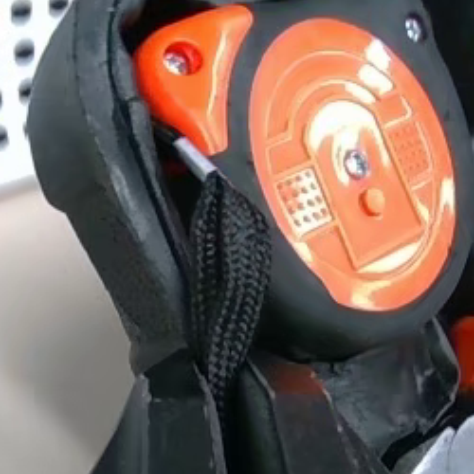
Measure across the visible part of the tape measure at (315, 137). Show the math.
True span ≈ 5.0 cm
Edges: (265, 3), (390, 339)
Span in pixels = √((390 − 265)² + (339 − 3)²) = 358 px
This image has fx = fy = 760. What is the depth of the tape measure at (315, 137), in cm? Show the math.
Depth = focal length × true span / span in pixels = 760 × 5.0 / 358 = 10.6 cm
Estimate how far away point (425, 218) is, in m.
0.116
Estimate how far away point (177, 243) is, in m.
0.090
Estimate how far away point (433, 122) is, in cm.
12.1
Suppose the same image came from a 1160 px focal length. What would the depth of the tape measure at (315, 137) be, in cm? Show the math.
Depth = focal length × true span / span in pixels = 1160 × 5.0 / 358 = 16.2 cm
